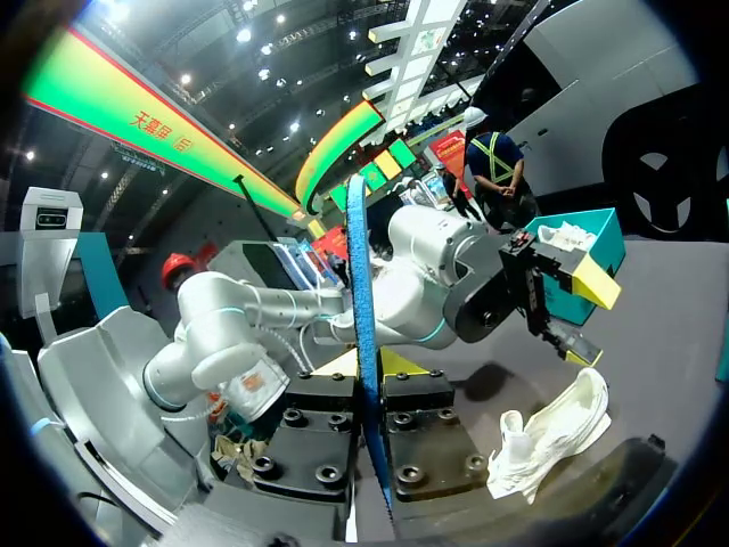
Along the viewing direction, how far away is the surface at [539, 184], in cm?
about 203.3 cm
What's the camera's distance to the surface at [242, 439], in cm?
about 164.0 cm
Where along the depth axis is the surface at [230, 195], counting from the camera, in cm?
about 664.3 cm
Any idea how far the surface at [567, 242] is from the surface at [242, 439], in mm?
about 2798 mm
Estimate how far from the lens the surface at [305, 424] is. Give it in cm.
about 6.7 cm
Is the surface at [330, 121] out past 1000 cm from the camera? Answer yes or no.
no
